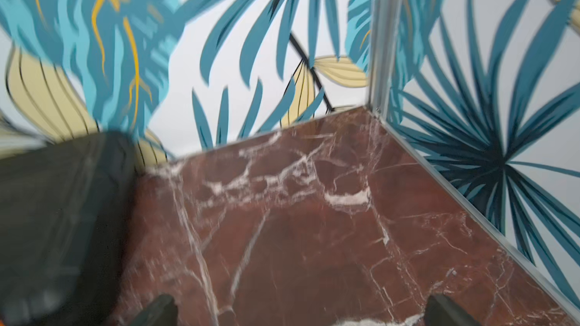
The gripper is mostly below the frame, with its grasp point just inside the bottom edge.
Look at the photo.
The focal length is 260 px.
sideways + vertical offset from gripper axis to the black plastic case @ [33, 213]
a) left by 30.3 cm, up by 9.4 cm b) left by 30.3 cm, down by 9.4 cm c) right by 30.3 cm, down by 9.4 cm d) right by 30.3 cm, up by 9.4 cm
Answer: b
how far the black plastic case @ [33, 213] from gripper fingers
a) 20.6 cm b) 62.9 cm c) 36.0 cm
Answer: c
